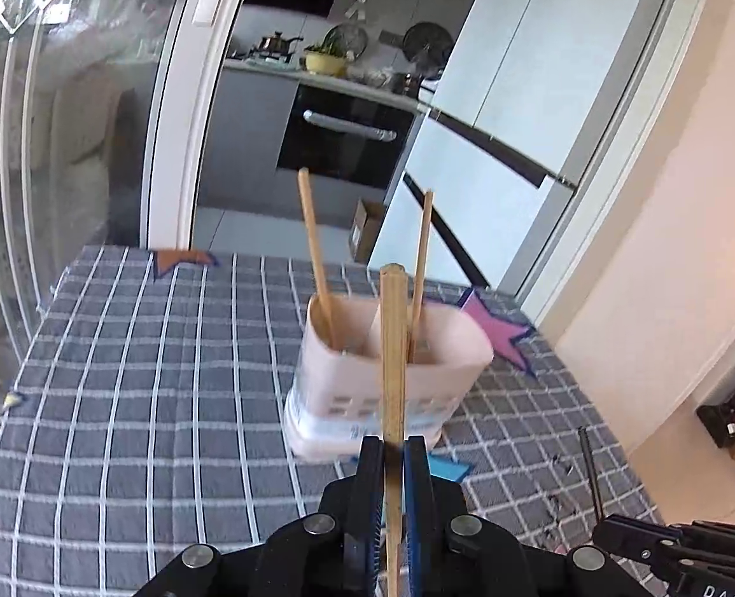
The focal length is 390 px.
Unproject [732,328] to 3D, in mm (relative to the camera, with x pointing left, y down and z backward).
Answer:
(-1140, 48, -836)

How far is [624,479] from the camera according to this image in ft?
1.323

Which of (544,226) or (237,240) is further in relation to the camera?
(237,240)

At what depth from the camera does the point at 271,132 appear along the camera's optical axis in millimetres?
1753

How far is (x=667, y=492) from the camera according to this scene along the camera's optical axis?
48.25 inches

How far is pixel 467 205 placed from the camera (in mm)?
977

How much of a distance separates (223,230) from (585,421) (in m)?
1.704

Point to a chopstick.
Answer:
(392, 383)

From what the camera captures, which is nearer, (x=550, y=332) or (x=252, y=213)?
(x=550, y=332)

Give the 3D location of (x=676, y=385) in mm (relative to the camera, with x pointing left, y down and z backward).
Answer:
(-977, 245, -938)

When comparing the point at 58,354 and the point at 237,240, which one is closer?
the point at 58,354

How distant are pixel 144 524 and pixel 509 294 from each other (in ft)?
2.531

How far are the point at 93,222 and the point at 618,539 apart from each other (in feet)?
2.636

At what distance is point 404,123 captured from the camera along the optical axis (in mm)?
1853

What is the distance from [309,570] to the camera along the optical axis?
0.061m

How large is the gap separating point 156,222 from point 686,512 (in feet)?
7.054

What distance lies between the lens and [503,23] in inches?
35.74

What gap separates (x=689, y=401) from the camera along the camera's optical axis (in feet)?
6.313
